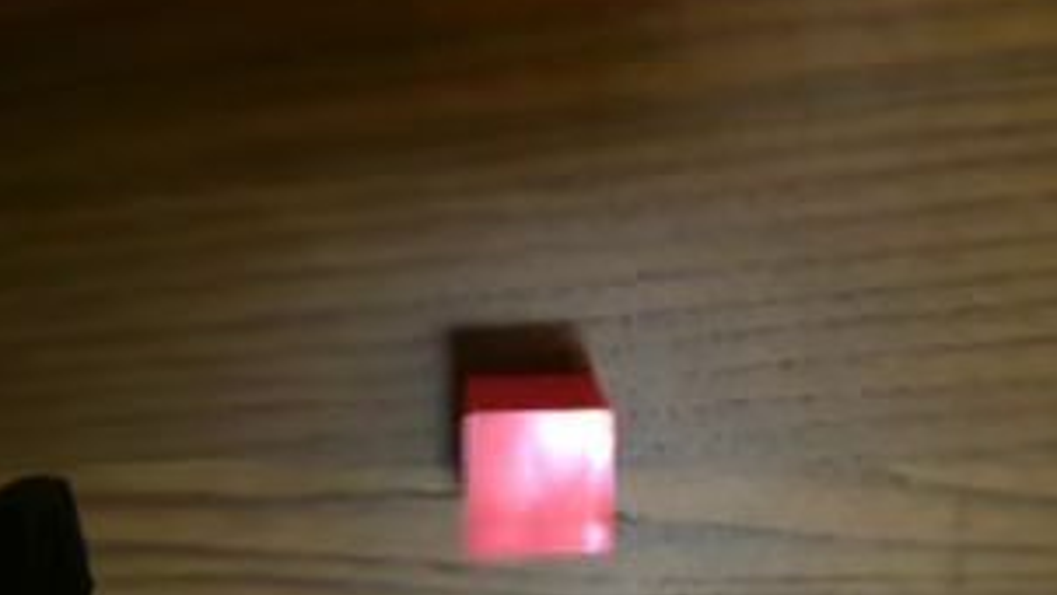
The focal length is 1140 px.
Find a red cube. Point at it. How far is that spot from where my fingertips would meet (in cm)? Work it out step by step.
Where the fingertips would meet: at (617, 554), depth ≈ 9.7 cm
Red cube: at (540, 418), depth ≈ 20.2 cm
Ahead = object depth - fingertip depth = 20.2 - 9.7 = 10.5 cm
Right of the fingertips ≈ -1.4 cm
Down from the fingertips ≈ 1.5 cm
Total distance = √(ahead² + right² + down²) = √(10.5² + (-1.4)² + 1.5²) = 10.7 cm
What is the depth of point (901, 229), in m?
0.239
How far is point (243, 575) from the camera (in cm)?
22.1
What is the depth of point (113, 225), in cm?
21.6
